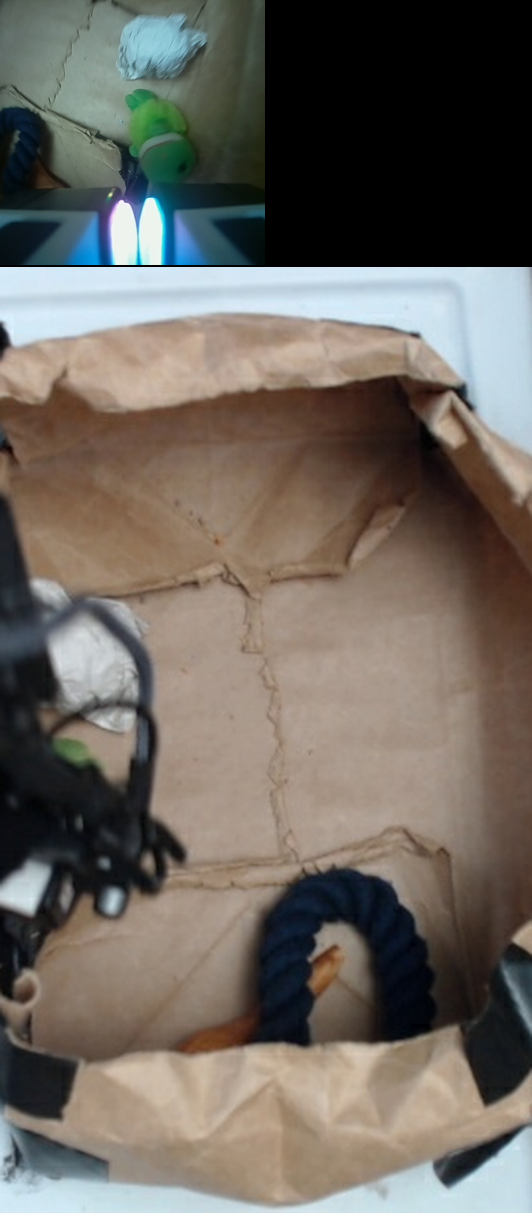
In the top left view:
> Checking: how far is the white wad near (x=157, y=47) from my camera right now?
around 4.5in
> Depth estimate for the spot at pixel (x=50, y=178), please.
around 7.2in
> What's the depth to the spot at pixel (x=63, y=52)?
around 6.4in
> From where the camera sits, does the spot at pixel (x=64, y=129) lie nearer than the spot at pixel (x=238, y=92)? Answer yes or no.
no
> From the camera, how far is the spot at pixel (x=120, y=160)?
around 6.6in
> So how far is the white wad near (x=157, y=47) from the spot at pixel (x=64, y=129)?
around 4.4in
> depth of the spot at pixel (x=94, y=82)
around 6.4in
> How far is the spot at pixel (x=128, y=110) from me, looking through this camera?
around 6.4in
